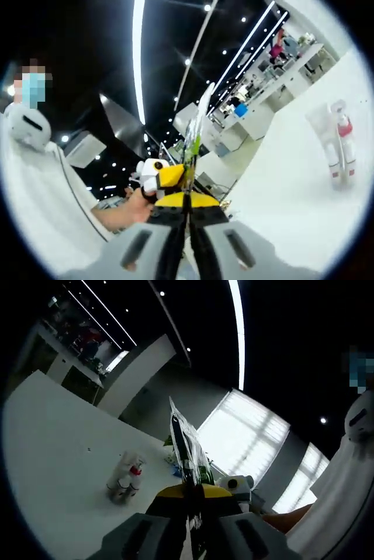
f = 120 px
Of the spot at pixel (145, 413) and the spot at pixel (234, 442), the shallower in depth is the spot at pixel (234, 442).
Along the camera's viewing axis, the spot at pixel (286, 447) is 6.9 ft out.
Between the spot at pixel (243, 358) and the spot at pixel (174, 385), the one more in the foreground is the spot at pixel (243, 358).
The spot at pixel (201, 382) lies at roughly 10.3 ft from the camera.
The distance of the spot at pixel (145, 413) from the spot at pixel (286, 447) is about 11.9 ft.
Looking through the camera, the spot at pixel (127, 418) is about 11.0 ft away.
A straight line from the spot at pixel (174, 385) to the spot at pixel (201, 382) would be 2.4 ft long.
